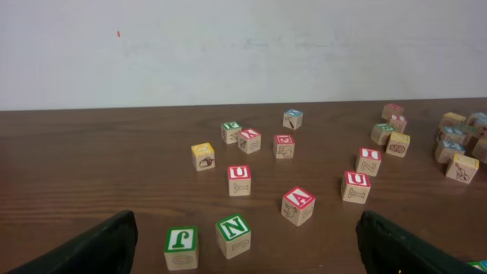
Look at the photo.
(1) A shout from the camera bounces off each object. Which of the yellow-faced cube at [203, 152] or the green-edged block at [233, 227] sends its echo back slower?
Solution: The yellow-faced cube
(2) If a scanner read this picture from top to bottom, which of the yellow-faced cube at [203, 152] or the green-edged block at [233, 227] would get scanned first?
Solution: The yellow-faced cube
